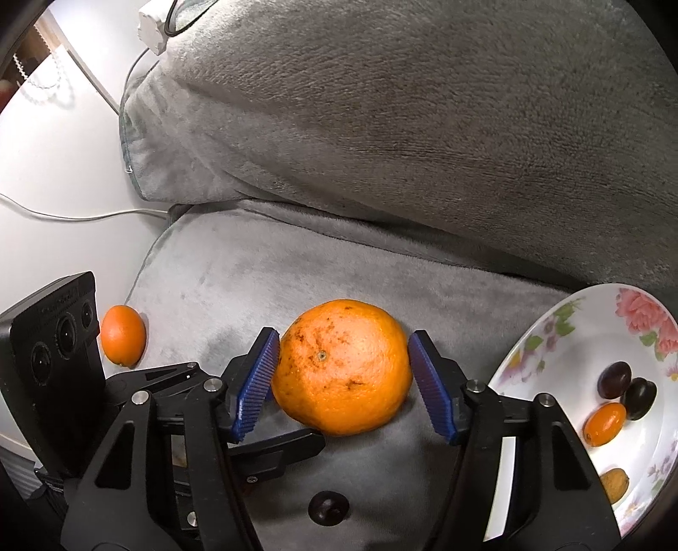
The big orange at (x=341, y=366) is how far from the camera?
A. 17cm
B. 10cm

B

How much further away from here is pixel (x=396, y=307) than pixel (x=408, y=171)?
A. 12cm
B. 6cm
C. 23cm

B

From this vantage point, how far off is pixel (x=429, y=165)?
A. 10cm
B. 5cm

A

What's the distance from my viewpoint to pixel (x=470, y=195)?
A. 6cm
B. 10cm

B

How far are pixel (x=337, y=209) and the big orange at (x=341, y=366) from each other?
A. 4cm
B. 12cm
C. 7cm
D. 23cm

B

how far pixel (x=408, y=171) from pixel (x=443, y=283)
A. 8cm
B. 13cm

A

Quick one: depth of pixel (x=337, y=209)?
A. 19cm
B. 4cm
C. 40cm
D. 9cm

A

